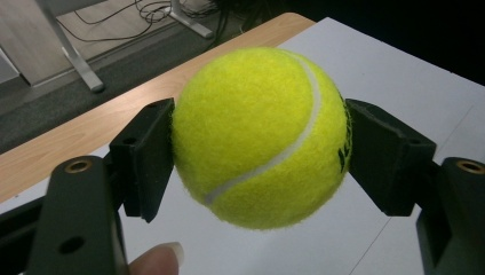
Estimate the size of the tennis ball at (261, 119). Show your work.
True size ≈ 6.6 cm
Edges: (261, 48), (261, 228)
Apparent size = 228 - 48 = 180 px
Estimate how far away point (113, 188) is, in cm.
7.5
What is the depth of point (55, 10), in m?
1.37
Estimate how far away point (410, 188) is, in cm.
8.0
